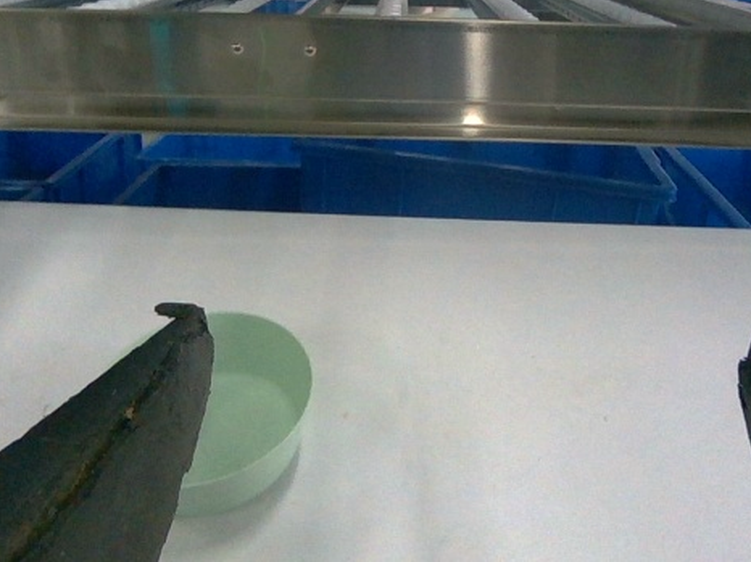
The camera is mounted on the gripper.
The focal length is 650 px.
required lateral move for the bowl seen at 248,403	left
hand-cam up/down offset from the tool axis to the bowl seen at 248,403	249 millimetres down
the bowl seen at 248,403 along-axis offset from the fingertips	203 millimetres
